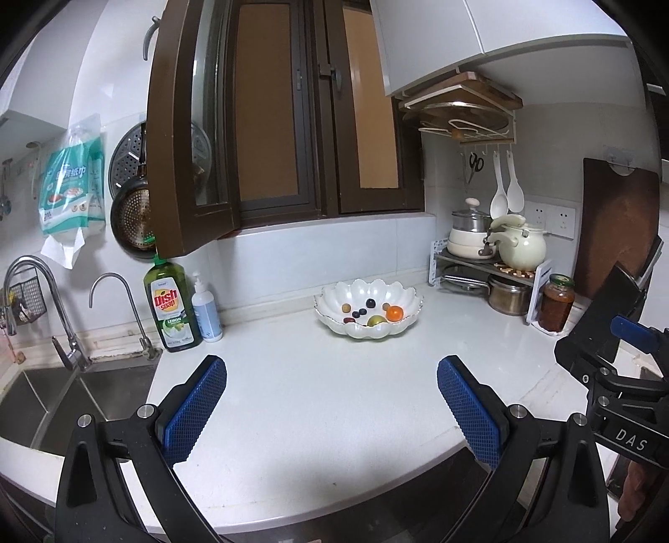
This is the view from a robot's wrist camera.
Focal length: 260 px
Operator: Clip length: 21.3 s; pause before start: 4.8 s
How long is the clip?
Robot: 21.3 s
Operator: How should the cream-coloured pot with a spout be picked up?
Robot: By its handle, keeping it upright
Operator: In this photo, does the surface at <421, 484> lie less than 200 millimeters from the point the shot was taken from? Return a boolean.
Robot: False
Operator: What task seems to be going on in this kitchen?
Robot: Possibly picking up or sorting fruit
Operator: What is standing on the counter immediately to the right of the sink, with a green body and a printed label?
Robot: It is a bottle of green liquid, which looks like dish soap.
